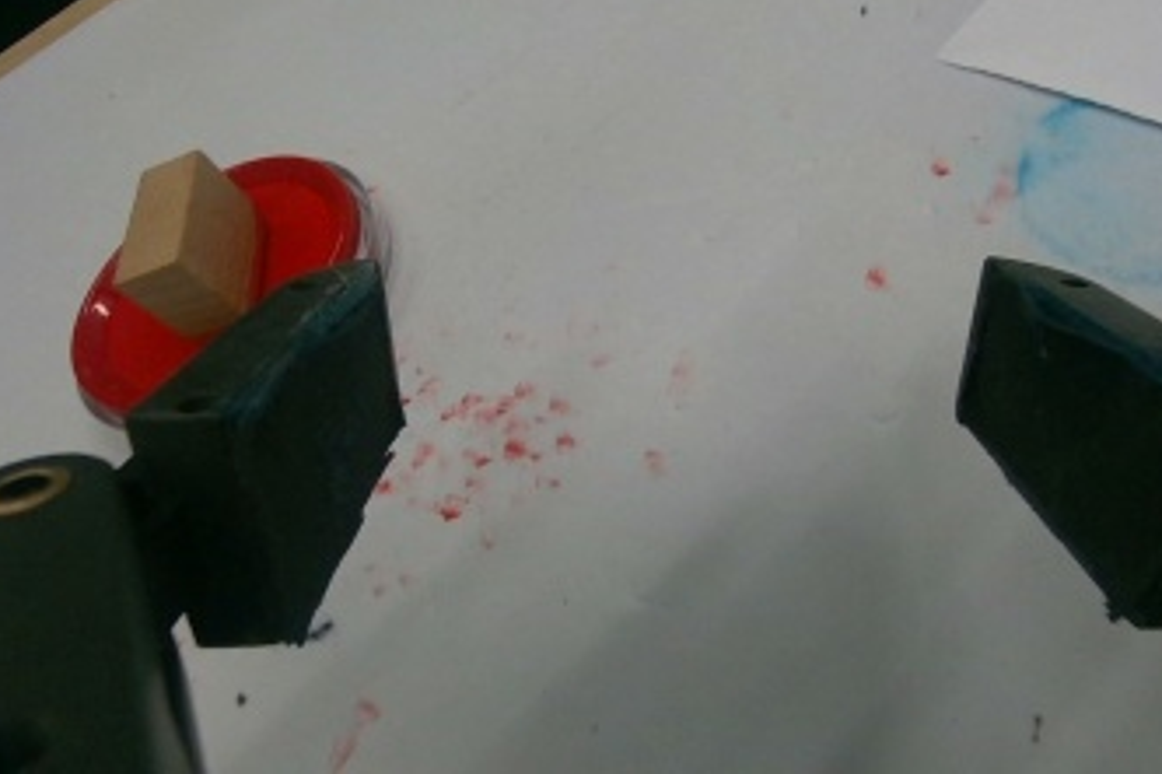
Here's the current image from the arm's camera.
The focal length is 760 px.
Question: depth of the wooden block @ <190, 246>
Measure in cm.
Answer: ~15.2 cm

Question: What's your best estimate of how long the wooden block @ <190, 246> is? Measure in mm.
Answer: ~38 mm

